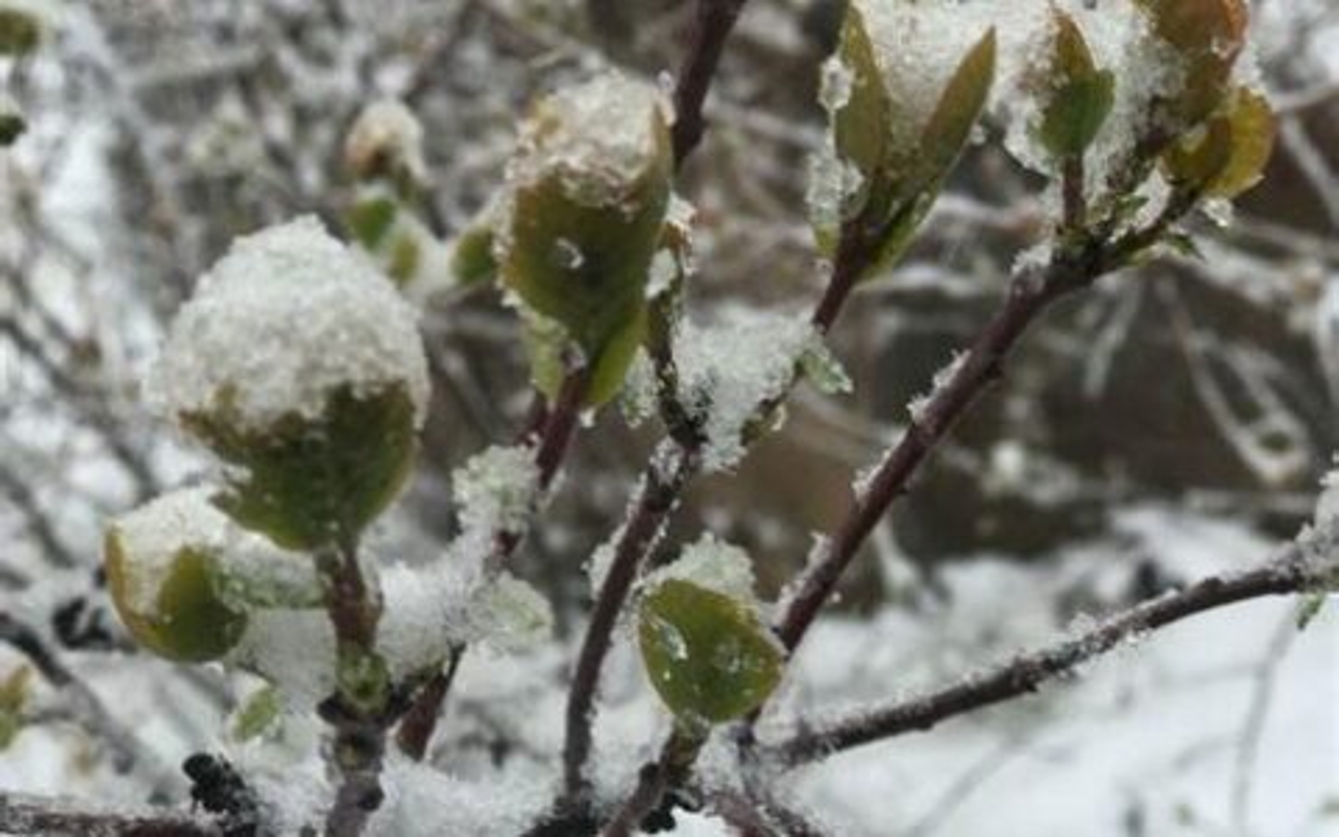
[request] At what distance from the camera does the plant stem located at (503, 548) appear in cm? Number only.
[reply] 22.0
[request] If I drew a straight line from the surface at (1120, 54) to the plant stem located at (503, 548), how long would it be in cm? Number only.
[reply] 6.3
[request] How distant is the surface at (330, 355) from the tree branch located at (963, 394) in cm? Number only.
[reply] 6.5
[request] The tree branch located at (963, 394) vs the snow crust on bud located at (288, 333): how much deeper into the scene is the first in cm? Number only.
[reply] 4.6
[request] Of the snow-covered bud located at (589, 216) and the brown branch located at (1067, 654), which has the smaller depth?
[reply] snow-covered bud
